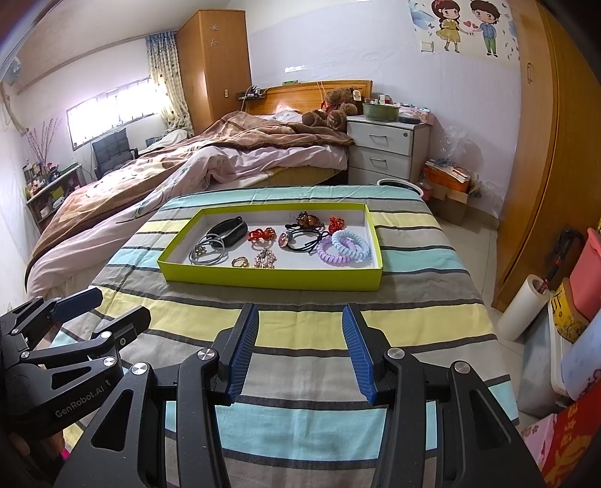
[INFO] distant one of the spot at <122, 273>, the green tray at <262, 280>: spot at <122, 273>
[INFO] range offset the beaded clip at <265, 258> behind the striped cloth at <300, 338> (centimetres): 9.3
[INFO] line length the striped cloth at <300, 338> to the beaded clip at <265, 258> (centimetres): 12.7
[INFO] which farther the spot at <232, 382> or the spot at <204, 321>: spot at <204, 321>
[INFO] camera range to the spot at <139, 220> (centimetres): 59.8
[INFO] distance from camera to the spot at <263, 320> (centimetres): 22.8
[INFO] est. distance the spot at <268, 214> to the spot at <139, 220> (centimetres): 50.6
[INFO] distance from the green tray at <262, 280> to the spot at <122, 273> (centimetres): 24.8
